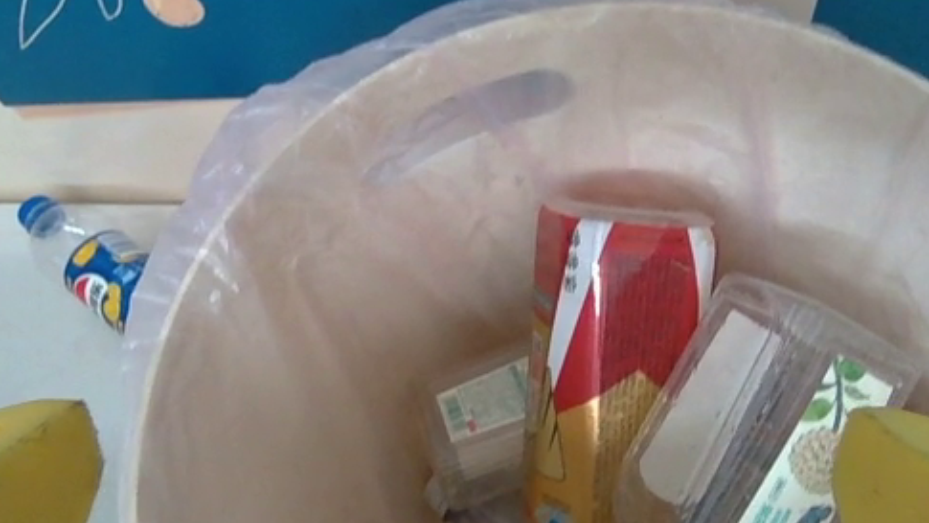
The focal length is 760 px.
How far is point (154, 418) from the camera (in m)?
0.209
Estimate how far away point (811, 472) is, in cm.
24.1
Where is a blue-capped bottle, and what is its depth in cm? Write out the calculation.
Position in the image: (98, 261)
Edges: (63, 278), (107, 228)
Size in the image = √((107 - 63)² + (278 - 228)²) = 67 px
Real size ≈ 4.7 cm
Depth = focal length · real size / size in the image = 760 · 4.7 / 67 = 53.3 cm
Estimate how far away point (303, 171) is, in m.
0.259
